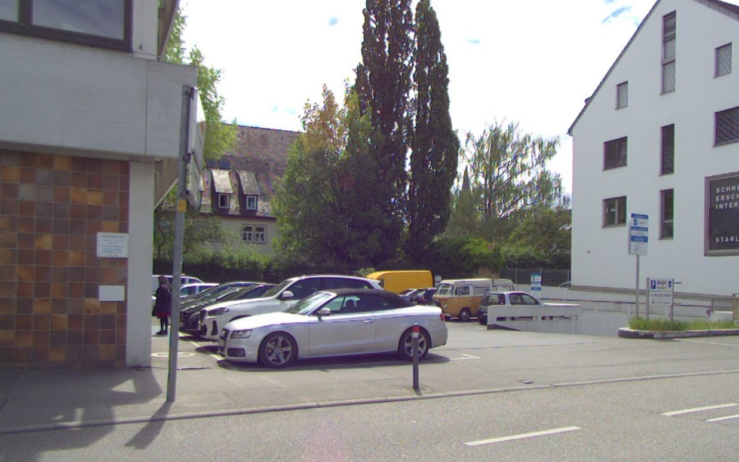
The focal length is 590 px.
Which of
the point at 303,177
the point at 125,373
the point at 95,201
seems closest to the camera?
the point at 125,373

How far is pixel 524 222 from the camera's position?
56873 millimetres

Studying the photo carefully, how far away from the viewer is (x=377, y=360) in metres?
10.8

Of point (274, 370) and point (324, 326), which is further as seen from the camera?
point (324, 326)

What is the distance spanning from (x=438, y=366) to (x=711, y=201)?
1653 cm

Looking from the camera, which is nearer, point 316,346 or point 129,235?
point 129,235

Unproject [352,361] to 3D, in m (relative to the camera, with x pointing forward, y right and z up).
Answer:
(10.72, -0.32, -2.31)

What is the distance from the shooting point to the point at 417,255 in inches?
2109

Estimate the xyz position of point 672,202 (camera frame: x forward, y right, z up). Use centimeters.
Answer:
(3076, 1538, 136)

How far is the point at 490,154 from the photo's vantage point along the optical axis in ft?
220

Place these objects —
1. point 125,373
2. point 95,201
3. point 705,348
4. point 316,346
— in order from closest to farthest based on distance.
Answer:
point 125,373 < point 95,201 < point 316,346 < point 705,348

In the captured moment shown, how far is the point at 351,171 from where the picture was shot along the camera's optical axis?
42.7m

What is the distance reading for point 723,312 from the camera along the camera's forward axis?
21.0m

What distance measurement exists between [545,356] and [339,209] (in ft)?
120

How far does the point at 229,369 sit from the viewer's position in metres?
9.71

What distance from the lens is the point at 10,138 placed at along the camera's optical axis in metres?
8.78

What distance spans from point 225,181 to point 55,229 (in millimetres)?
54662

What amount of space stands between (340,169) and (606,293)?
65.8 ft

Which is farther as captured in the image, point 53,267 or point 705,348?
point 705,348

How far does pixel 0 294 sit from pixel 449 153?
44.2 meters

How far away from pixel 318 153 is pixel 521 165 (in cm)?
3291

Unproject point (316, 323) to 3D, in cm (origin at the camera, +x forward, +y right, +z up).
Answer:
(1063, -96, -163)

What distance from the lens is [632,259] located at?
3260 cm
